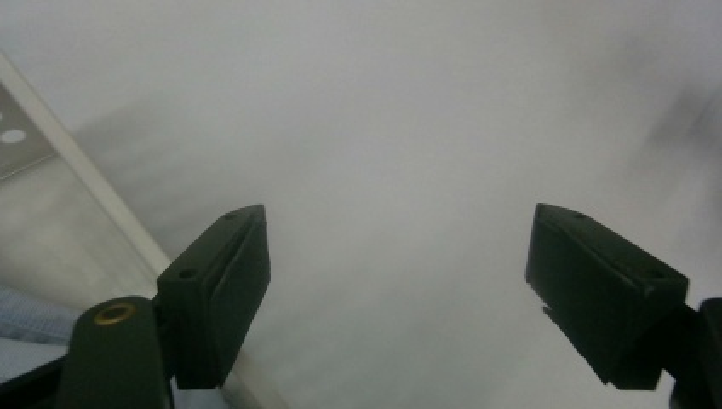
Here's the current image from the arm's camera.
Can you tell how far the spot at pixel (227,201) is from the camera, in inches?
approx. 8.2 inches

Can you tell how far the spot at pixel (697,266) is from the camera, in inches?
approx. 11.2 inches

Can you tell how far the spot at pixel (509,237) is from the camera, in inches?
approx. 9.8 inches

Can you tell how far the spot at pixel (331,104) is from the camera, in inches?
approx. 9.7 inches

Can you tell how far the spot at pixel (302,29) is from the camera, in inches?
approx. 10.2 inches

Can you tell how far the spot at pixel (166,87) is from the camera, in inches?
approx. 8.7 inches

